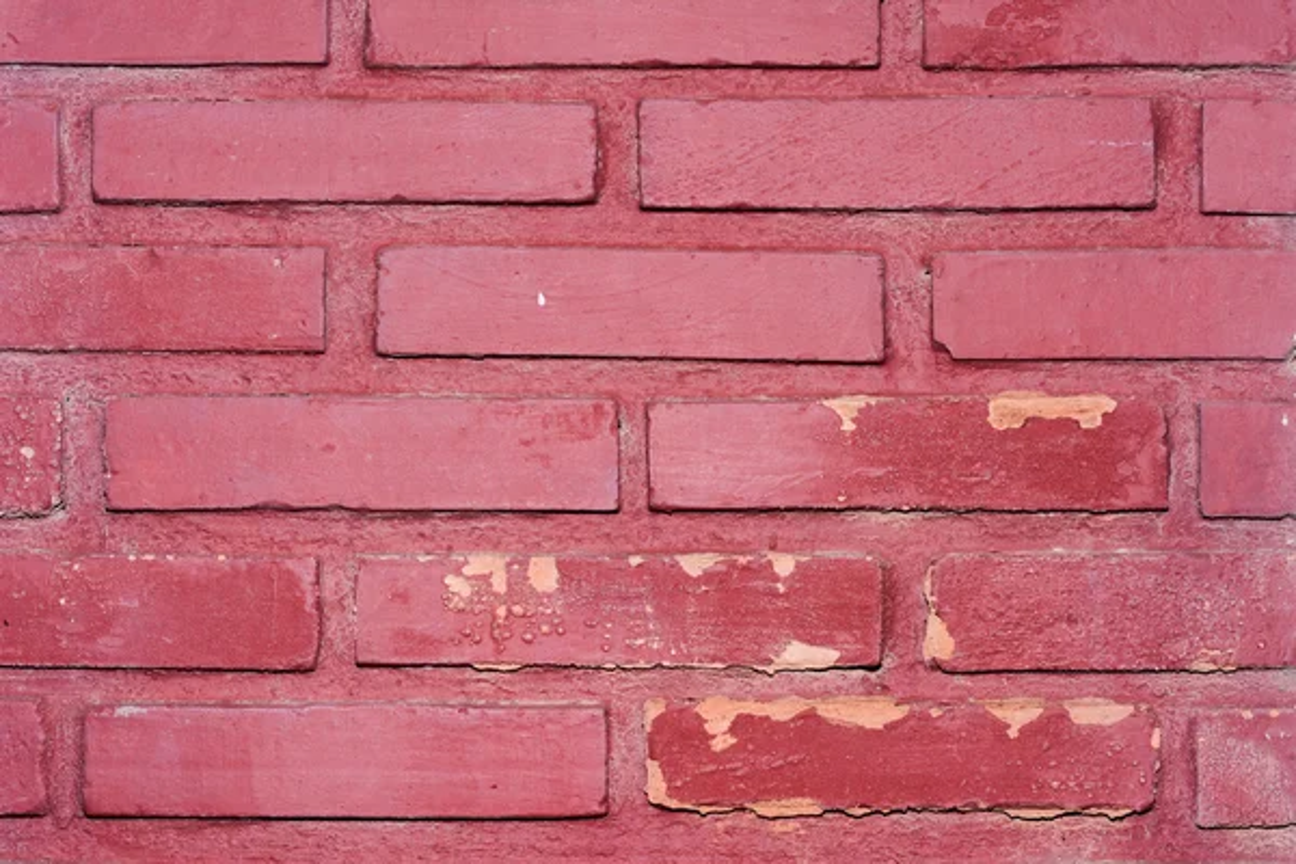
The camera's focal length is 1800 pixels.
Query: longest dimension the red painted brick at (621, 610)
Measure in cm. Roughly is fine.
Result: I make the red painted brick at (621, 610) about 23 centimetres.
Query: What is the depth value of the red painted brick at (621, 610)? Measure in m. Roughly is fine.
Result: Maybe 0.81 metres.
